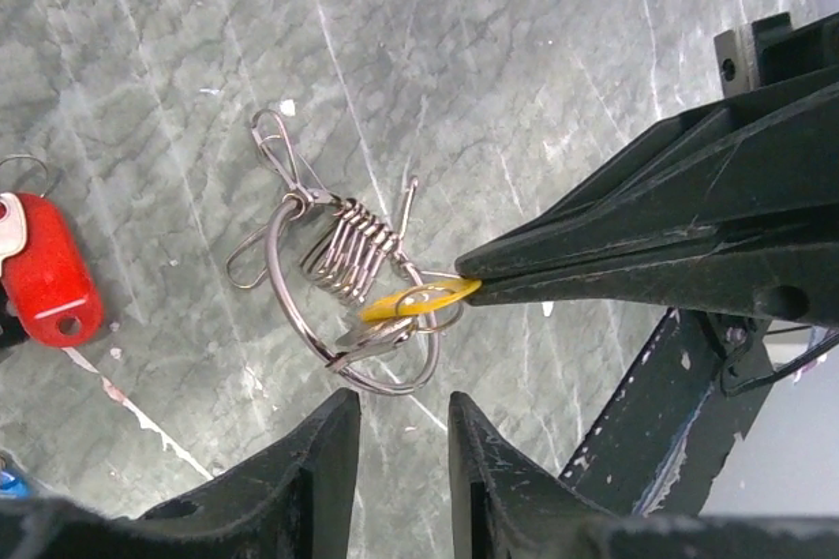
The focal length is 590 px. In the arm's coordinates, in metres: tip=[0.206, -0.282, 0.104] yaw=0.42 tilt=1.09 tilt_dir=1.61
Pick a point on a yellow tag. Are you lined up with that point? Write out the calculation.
Yellow tag: pixel (446, 299)
Spot straight below the gripper: (273, 390)
Error right in the picture ≈ 0.013 m
Error up in the picture ≈ 0.027 m
Picture right, in the arm's axes = (cos(yaw), sin(yaw)) = (cos(0.42), sin(0.42)) = (0.913, 0.408)
Picture up, in the arm's axes = (-sin(yaw), cos(yaw)) = (-0.408, 0.913)
Move = error right · picture right + error up · picture up = 0.013 · (0.913, 0.408) + 0.027 · (-0.408, 0.913) = (0.001, 0.030) m
Target = tip + move = (0.206, -0.282) + (0.001, 0.030) = (0.207, -0.252) m
Distance to move = √(0.001² + 0.030²) = 0.030 m
Lined up (within 0.02 m)? 0.030 ≥ 0.02, so no
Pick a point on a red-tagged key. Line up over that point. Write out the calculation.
Red-tagged key: pixel (48, 285)
Spot straight below the gripper: (273, 390)
Error right in the picture ≈ -0.074 m
Error up in the picture ≈ 0.032 m
Picture right, in the arm's axes = (cos(yaw), sin(yaw)) = (cos(0.42), sin(0.42)) = (0.913, 0.408)
Picture up, in the arm's axes = (-sin(yaw), cos(yaw)) = (-0.408, 0.913)
Move = error right · picture right + error up · picture up = -0.074 · (0.913, 0.408) + 0.032 · (-0.408, 0.913) = (-0.081, -0.001) m
Target = tip + move = (0.206, -0.282) + (-0.081, -0.001) = (0.125, -0.283) m
Distance to move = √((-0.081)² + (-0.001)²) = 0.081 m
Lined up before moving (within 0.02 m)? 0.081 ≥ 0.02, so no
